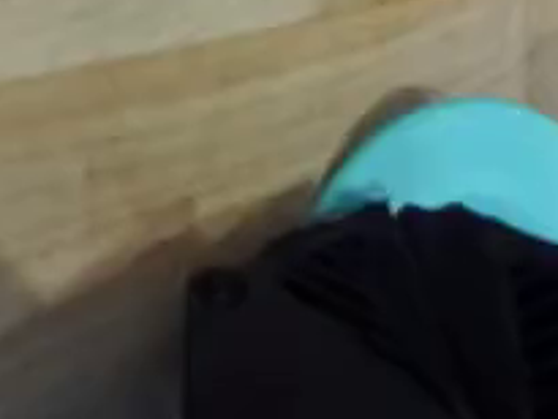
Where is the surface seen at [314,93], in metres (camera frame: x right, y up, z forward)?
(0.007, 0.023, 0.194)

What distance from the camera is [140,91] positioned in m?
0.149

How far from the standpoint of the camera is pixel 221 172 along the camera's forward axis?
0.173m

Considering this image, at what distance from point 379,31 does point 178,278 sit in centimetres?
7.8

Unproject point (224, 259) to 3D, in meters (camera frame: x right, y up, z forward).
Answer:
(-0.010, -0.009, 0.179)

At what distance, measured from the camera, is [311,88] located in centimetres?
19.4

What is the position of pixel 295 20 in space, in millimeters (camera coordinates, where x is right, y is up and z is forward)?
(3, 35, 183)

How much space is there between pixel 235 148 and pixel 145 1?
37 mm

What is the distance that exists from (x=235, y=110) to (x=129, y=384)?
0.050 meters

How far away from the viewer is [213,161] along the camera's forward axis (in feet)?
0.556

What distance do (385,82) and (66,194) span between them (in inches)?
3.78

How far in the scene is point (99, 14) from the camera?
13.8 cm

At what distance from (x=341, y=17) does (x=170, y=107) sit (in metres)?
0.056

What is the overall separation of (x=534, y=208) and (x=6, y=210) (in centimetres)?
12.2

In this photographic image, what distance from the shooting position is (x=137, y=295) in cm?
15.9

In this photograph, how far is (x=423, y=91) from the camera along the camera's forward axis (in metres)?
0.236

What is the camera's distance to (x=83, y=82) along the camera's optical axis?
0.138 m

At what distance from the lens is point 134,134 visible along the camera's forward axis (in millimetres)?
150
